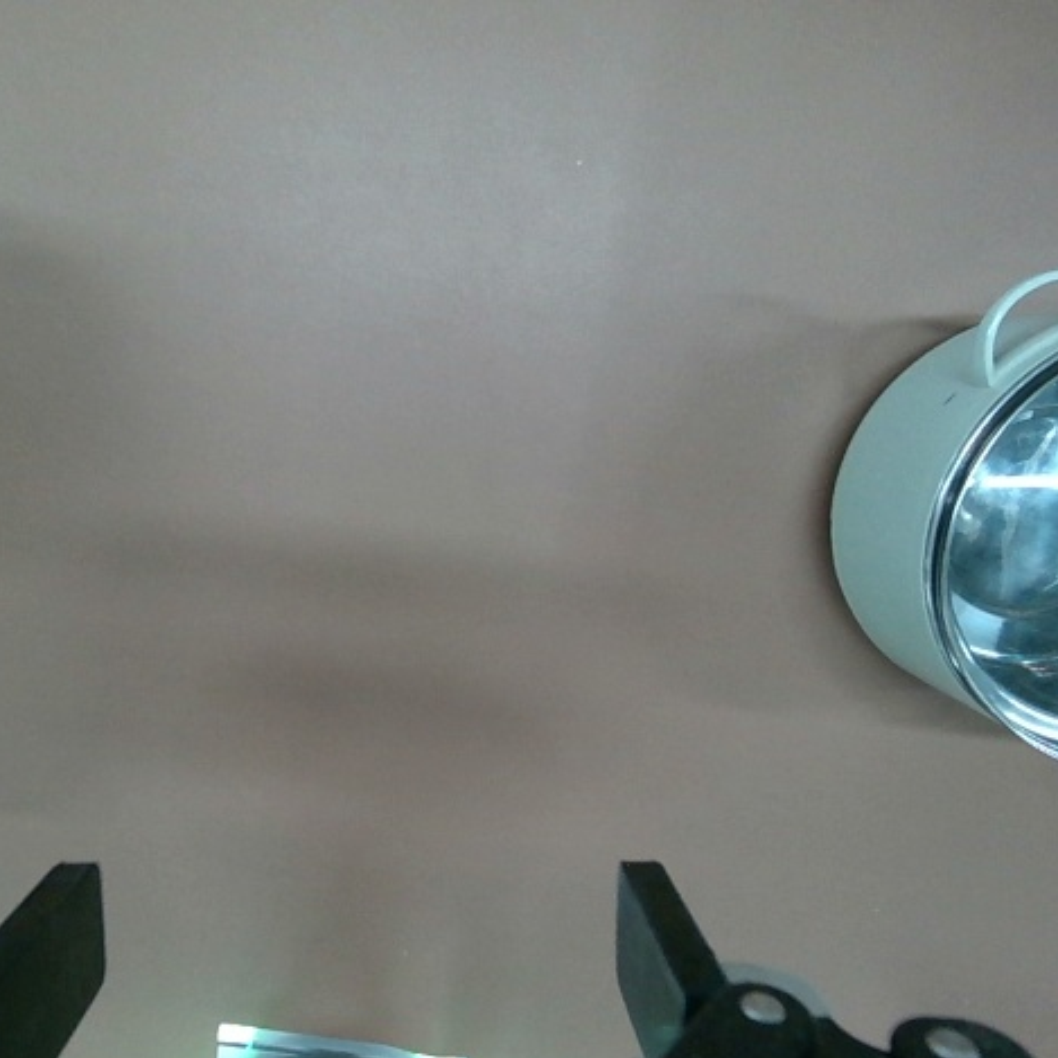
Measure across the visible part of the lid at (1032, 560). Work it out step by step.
Physical size ≈ 19.5 cm
Edges: (1032, 380), (1032, 741)
Size in pixels = 741 - 380 = 361 px
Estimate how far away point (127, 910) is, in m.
0.650
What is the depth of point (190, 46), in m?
0.523
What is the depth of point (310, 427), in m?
0.571
